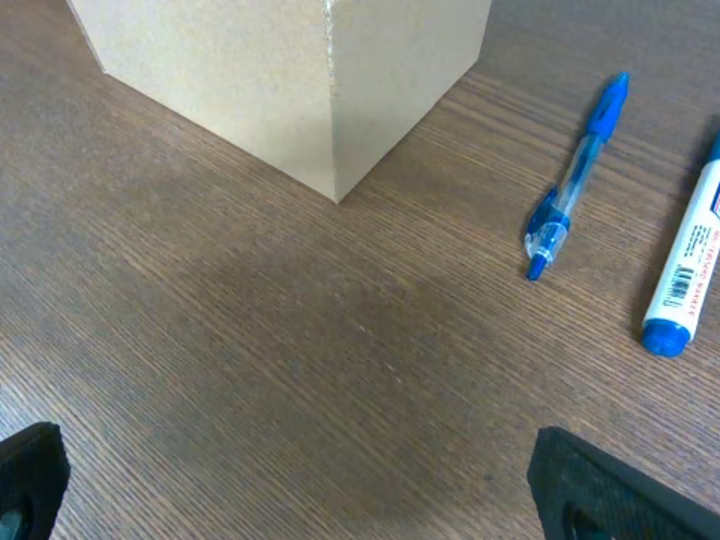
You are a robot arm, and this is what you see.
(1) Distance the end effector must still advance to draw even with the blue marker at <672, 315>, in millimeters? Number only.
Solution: 84
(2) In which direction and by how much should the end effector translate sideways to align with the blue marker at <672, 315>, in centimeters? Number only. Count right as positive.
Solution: +13.7
